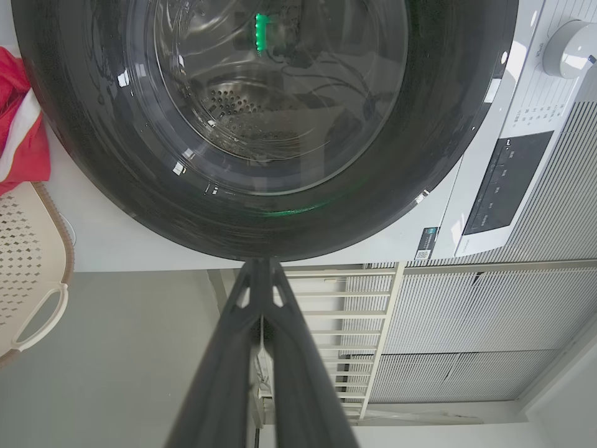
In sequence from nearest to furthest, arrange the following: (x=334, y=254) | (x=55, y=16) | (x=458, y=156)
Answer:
1. (x=55, y=16)
2. (x=458, y=156)
3. (x=334, y=254)

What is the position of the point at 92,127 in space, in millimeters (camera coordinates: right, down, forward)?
(-241, -114, 334)

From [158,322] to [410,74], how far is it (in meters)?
1.076

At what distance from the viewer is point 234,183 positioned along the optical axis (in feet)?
1.440

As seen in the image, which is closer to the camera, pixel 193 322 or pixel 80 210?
pixel 80 210

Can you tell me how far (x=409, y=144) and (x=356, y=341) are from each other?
2190mm

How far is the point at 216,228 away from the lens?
426mm

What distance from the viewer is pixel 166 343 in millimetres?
1094

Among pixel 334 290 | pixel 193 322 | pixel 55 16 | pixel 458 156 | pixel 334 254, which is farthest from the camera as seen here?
pixel 334 290

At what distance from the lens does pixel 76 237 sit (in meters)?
0.472

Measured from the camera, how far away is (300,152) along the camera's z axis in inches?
16.82

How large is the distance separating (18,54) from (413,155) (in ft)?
1.569

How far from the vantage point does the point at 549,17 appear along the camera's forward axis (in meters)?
0.351

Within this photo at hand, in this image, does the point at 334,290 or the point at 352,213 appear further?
the point at 334,290

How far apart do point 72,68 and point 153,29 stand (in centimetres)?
10.4

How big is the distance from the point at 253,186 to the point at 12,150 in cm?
29.8

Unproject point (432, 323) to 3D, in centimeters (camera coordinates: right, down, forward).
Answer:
(98.3, 73.7, 231.2)

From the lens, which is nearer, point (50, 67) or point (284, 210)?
point (50, 67)

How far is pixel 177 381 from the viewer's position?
1.172 m

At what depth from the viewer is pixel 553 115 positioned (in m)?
0.421

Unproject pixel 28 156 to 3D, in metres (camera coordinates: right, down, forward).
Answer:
(-0.332, -0.085, 0.335)

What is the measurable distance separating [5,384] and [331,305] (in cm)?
179.6

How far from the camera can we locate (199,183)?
411 mm
